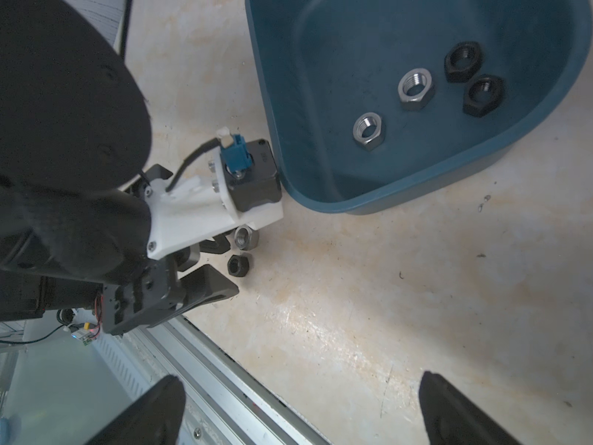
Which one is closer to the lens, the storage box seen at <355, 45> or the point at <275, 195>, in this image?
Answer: The point at <275, 195>
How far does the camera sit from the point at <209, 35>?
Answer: Approx. 36.8 centimeters
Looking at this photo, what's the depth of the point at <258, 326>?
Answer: Approx. 24.8 centimeters
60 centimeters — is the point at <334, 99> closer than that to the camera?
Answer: Yes
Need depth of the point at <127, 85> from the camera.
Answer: Approx. 8.7 centimeters
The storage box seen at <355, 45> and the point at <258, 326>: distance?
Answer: Approx. 26.4 centimeters
